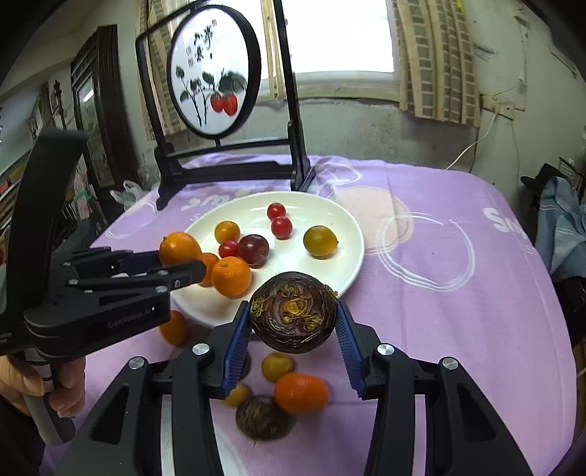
Let me know the depth of the purple cloth seen at (458, 311). Use cm. Answer in a sentence.
The distance from the camera to the purple cloth seen at (458, 311) comes out to 19.2 centimeters.
Let me know the depth of the spot at pixel (156, 182). Use cm. Answer in a sentence.
The distance from the camera to the spot at pixel (156, 182) comes out to 125.2 centimeters.
Let me know the depth of the spot at pixel (223, 158). Use cm. Answer in a sentence.
The distance from the camera to the spot at pixel (223, 158) comes out to 58.2 centimeters.
Let me know the depth of the spot at pixel (121, 264). Use cm. Answer in a sentence.
The distance from the camera to the spot at pixel (121, 264) comes out to 14.1 centimeters.
